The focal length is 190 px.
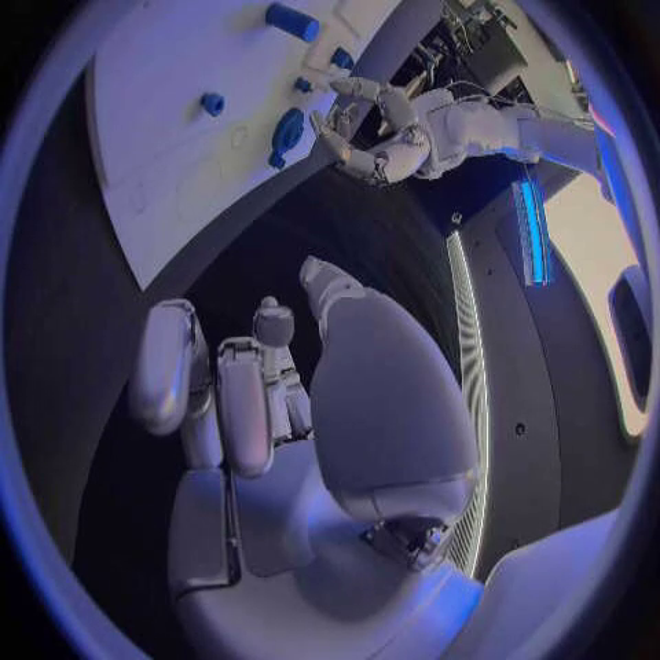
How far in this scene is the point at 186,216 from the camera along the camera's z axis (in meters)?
0.152

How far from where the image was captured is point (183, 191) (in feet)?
0.414

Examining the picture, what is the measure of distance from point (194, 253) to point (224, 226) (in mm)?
67

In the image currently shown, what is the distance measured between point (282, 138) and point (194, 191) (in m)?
0.140

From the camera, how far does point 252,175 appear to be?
22.5 cm

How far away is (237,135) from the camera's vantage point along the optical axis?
0.464 ft

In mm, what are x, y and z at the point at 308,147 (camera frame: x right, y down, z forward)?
(-38, -320, 334)

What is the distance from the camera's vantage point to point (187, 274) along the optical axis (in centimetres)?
23.7

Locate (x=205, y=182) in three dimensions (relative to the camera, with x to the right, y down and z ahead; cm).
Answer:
(-12.8, -12.4, 14.8)

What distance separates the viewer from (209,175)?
147mm

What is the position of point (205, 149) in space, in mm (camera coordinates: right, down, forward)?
(-111, -132, 117)

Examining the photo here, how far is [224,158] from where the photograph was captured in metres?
0.151

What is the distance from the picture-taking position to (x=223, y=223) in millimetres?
260

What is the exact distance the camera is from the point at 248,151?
179 mm
